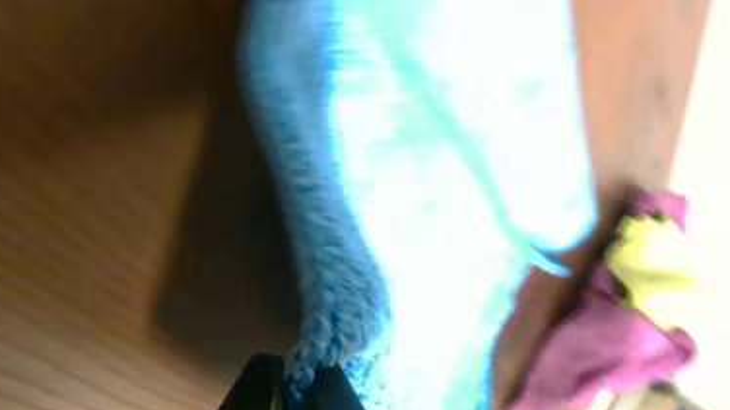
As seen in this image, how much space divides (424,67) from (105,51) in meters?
0.10

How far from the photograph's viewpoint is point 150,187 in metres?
0.13

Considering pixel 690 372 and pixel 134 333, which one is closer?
pixel 134 333

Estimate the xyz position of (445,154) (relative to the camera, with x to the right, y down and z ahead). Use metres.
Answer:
(0.026, -0.017, 0.214)

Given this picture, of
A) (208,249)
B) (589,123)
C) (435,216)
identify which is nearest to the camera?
(208,249)

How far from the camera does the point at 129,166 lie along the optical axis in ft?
0.40

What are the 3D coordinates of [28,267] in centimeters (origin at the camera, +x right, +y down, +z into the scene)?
(-6.3, 1.2, 11.3)

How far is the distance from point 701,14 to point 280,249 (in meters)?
0.43

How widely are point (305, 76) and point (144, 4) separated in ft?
0.13

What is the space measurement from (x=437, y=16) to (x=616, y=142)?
0.30 m

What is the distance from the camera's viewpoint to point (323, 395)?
0.08 meters

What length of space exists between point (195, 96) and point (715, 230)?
826 mm

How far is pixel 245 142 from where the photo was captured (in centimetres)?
14.6

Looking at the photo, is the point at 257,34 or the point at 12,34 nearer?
the point at 12,34

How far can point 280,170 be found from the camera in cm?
16.0

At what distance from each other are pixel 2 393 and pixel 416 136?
130 millimetres

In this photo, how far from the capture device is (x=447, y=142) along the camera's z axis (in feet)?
0.69

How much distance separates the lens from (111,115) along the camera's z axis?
11.2 centimetres

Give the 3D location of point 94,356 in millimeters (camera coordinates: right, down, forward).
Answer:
(-61, 34, 138)

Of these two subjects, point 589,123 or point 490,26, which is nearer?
point 490,26

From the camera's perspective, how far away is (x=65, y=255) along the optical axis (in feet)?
0.39

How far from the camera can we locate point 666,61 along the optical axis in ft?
1.49

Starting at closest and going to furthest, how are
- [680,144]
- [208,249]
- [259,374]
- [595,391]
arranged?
[259,374] → [208,249] → [595,391] → [680,144]
